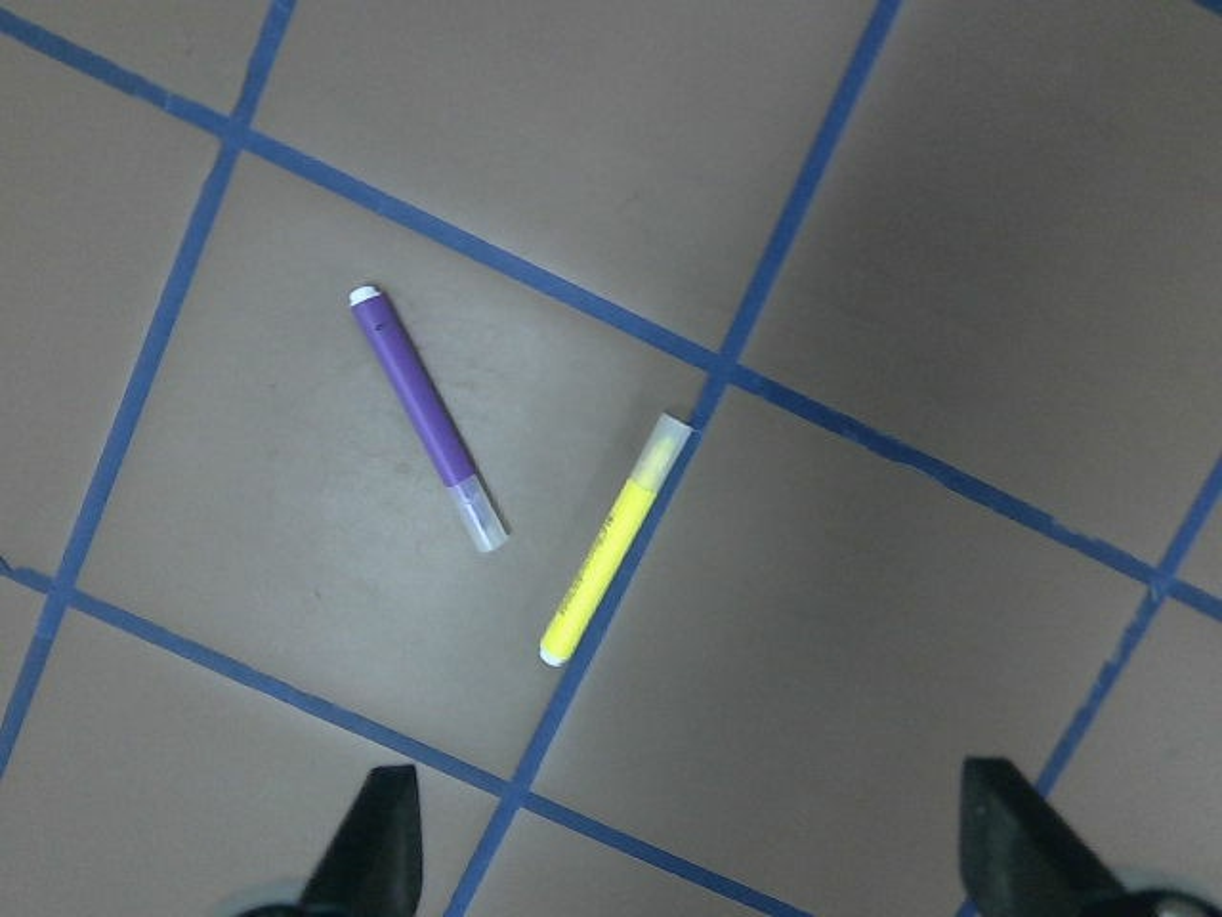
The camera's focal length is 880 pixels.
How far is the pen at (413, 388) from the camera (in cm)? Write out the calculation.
True span ≈ 13.4 cm
Endpoints: (360, 287), (497, 547)
Span in the image = √((497 − 360)² + (547 − 287)²) = 294 px
Distance from the camera = focal length × true span ÷ span in the image = 880 × 13.4 ÷ 294 = 40.1 cm
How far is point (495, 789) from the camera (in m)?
0.446
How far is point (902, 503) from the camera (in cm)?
41.8
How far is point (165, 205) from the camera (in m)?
0.388
